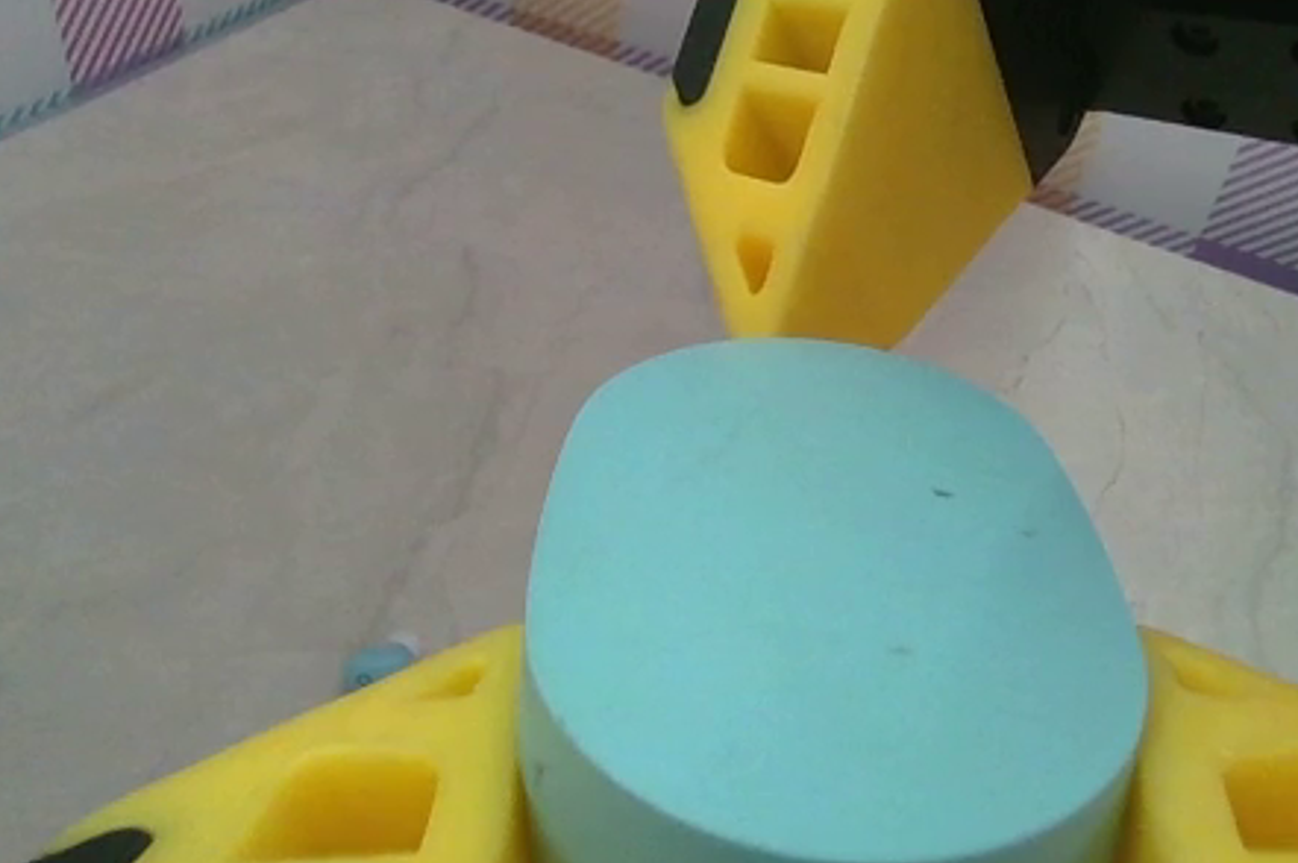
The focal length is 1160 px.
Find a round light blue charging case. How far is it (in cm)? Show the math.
Pixel: (835, 694)
Edge pixels: (524, 653), (1140, 653)
Span in the image = 1140 - 524 = 616 px
Real span ≈ 3.6 cm
Distance = focal length · real span / span in the image = 1160 · 3.6 / 616 = 6.8 cm
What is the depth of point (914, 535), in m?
0.075
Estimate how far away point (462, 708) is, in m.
0.073
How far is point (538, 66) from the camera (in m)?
0.770
